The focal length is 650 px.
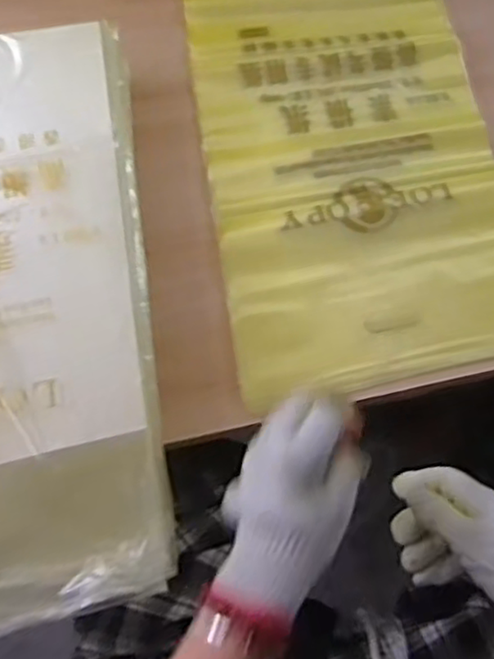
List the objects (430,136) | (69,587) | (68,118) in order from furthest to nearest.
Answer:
(430,136), (68,118), (69,587)

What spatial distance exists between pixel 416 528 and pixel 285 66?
0.456 meters

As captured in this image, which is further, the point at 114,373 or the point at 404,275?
the point at 404,275

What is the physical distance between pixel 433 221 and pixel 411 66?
0.613 ft

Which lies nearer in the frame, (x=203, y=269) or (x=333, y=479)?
(x=333, y=479)

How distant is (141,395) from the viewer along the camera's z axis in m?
0.517

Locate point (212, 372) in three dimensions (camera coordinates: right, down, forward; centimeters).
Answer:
(-2.6, 3.2, 60.3)

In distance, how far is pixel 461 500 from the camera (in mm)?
532

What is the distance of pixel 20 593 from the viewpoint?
50.0cm

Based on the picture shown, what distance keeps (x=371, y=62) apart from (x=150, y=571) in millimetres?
506

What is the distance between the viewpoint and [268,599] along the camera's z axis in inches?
16.91

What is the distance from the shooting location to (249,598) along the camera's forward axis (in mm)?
430

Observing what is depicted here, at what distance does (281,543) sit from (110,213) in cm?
28.5

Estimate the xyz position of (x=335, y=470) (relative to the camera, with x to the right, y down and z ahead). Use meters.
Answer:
(0.061, 0.088, 0.452)

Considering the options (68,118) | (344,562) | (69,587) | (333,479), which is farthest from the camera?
(344,562)

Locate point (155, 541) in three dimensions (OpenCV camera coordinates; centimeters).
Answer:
(-5.6, 13.6, 50.1)

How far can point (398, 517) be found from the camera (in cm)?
56.2

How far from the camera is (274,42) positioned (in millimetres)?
670

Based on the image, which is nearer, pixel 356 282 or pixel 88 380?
pixel 88 380

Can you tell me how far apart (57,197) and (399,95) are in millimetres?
355

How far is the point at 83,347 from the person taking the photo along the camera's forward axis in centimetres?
52.6

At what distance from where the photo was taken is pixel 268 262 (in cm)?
60.5

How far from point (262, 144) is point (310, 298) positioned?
167 millimetres
